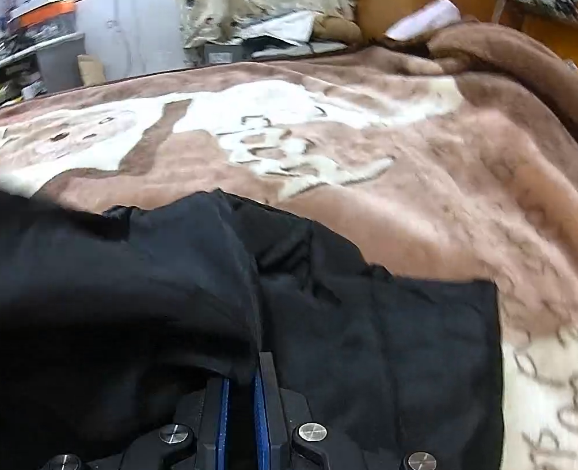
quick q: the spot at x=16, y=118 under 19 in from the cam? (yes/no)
No
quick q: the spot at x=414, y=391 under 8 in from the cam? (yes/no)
Yes
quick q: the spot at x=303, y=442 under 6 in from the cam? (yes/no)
Yes
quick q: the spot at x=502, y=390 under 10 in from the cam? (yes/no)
Yes
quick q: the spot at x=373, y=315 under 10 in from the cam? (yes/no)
Yes
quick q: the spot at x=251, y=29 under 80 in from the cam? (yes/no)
Yes
